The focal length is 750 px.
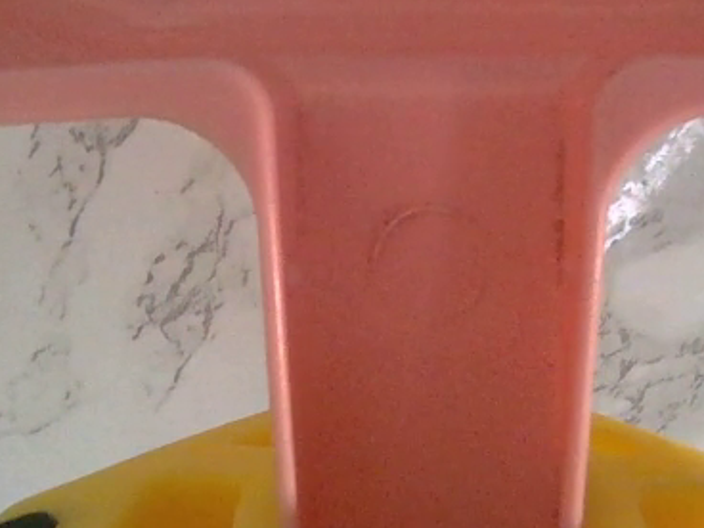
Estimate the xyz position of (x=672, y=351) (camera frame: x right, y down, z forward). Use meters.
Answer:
(0.057, 0.016, 0.130)

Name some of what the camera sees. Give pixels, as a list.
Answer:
- pink plastic dustpan (437, 43)

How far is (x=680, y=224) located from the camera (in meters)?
0.12

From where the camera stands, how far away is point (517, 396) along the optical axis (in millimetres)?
64

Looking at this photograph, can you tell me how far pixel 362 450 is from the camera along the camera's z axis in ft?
0.22

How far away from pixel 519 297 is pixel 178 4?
0.06 m

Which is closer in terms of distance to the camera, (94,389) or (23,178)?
(23,178)

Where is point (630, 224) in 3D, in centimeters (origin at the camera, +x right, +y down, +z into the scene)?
(4.5, -0.6, 11.7)

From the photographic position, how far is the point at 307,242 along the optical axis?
61 millimetres

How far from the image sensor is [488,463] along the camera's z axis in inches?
2.59

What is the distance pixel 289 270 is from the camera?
6.2cm

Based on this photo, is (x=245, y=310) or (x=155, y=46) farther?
(x=245, y=310)

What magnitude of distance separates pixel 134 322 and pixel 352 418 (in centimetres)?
7.9

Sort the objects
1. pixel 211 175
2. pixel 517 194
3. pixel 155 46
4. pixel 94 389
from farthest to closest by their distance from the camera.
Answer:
pixel 94 389 → pixel 211 175 → pixel 155 46 → pixel 517 194

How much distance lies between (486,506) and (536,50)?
46mm

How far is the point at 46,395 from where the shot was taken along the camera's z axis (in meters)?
0.15

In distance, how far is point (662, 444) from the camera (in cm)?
7.9

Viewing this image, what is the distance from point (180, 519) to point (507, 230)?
42 mm
